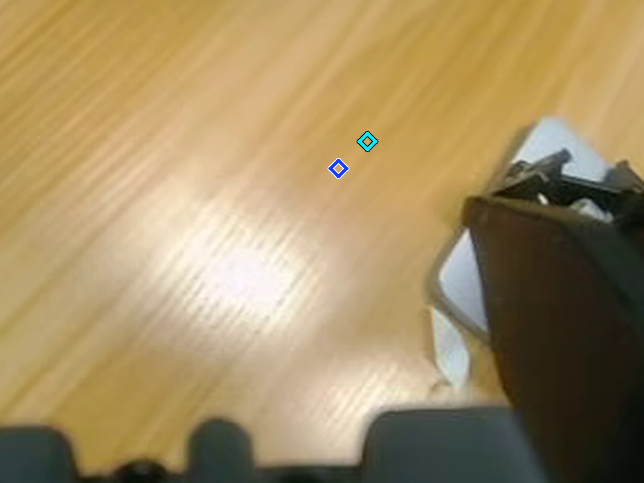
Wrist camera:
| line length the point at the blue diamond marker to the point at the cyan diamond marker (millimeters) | 20 |
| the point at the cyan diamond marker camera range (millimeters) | 295 |
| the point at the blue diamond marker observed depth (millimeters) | 285 |
